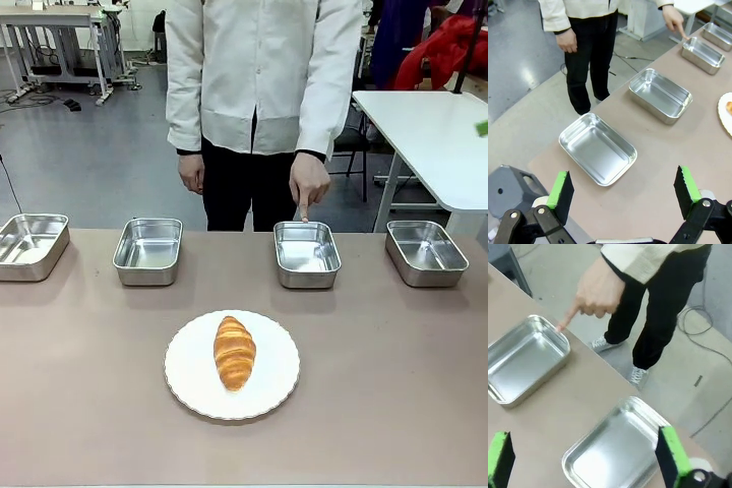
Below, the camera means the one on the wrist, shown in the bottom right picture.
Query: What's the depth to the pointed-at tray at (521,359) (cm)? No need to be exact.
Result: The camera is separated from the pointed-at tray at (521,359) by 54 cm.
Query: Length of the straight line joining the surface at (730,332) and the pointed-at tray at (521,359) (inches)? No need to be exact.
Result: The estimated distance from the pointed-at tray at (521,359) to the surface at (730,332) is 64 in.
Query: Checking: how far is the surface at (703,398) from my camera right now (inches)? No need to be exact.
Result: Looking through the camera, the surface at (703,398) is about 60 in away.
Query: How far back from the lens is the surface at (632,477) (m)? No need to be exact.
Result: Relative to the camera, the surface at (632,477) sits at a depth of 0.45 m.
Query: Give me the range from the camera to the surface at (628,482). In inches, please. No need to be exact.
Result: The surface at (628,482) sits 17 in from the camera.
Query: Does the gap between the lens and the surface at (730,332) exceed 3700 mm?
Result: no
